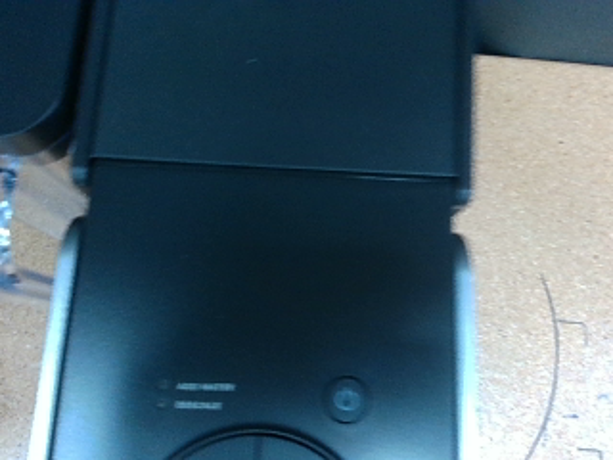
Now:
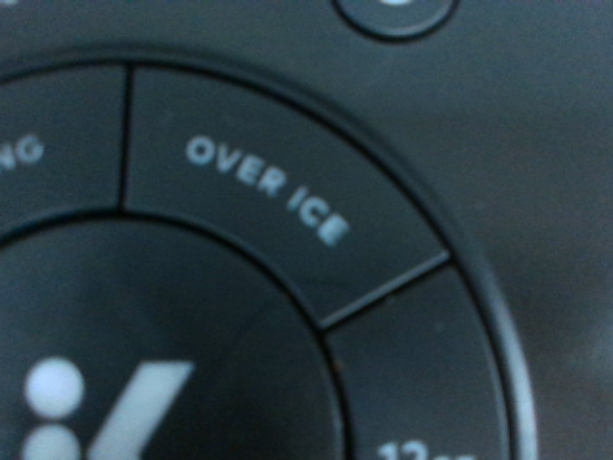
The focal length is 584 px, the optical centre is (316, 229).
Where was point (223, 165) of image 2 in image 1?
out of view
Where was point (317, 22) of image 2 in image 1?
[324, 415]
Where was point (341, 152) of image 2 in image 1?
out of view
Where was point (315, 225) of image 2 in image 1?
out of view
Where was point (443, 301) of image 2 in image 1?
out of view
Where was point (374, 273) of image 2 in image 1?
out of view
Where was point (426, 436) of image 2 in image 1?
out of view
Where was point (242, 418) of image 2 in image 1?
out of view
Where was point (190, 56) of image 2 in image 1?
[282, 429]
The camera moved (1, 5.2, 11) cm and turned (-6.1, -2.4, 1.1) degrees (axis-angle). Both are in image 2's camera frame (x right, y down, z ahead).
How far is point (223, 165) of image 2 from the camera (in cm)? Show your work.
In image 1: out of view, so can't triangulate
Estimated depth ≈ 5.1 cm
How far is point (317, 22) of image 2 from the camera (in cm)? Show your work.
In image 1: (324, 415)
Lens distortion: small
Corrected for the turn = (324, 415) rotated by (6.1, 2.4, -1.1) degrees = (351, 348)
Disparity in y = 348 − 22 = 326 px
Pixels from centre = 348 − 229 = 119 px
Depth = (focal length × move down − pixels from centre × move ahead) ÷ disparity = (584 × 5.2 − 119 × 11) ÷ 326 = (3036.8 − 1309) ÷ 326 = 1727.8 ÷ 326 = 5.3 cm
